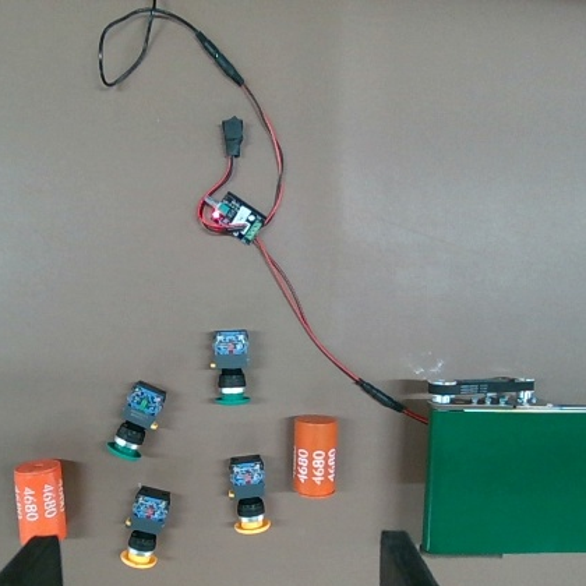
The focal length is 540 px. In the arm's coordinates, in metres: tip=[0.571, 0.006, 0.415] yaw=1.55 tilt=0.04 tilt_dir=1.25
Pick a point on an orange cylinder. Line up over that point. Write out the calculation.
Orange cylinder: pixel (38, 477)
Going straight down, the gripper lands at: (233, 363)
Error right in the picture ≈ -0.200 m
Error up in the picture ≈ -0.109 m
Picture right, in the arm's axes = (cos(yaw), sin(yaw)) = (cos(1.55), sin(1.55)) = (0.021, 1.000)
Picture up, in the arm's axes = (-sin(yaw), cos(yaw)) = (-1.000, 0.021)
Move = error right × picture right + error up × picture up = -0.200 × (0.021, 1.000) + (-0.109) × (-1.000, 0.021) = (0.105, -0.202) m
New position = tip + move = (0.571, 0.006) + (0.105, -0.202) = (0.676, -0.196) m
Length of the move = √(0.105² + (-0.202)²) = 0.228 m
Lined up before the move (within 0.02 m)? 0.228 ≥ 0.02, so no
